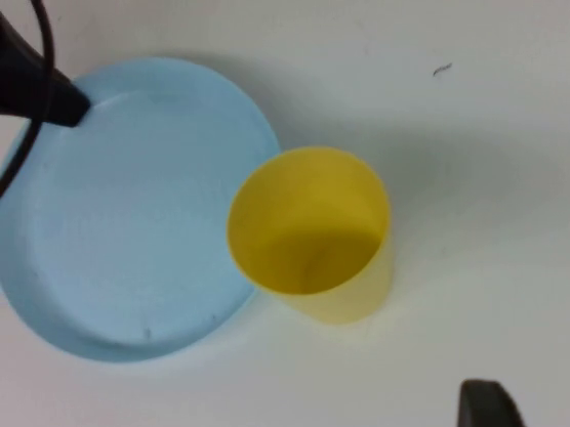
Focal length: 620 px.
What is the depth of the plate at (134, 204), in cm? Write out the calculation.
Real size ≈ 20.5 cm
Edge pixels: (106, 360), (161, 58)
Size in the image = √((161 - 106)² + (360 - 58)²) = 307 px
Distance from the camera = focal length × real size / size in the image = 620 × 20.5 / 307 = 41.4 cm
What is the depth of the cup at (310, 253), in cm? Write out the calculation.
Real size ≈ 8.4 cm
Edge pixels: (310, 147), (310, 315)
Size in the image = 315 - 147 = 168 px
Distance from the camera = focal length × real size / size in the image = 620 × 8.4 / 168 = 31.0 cm
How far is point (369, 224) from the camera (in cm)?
34.6
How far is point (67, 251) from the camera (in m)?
0.405
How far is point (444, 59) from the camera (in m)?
0.399
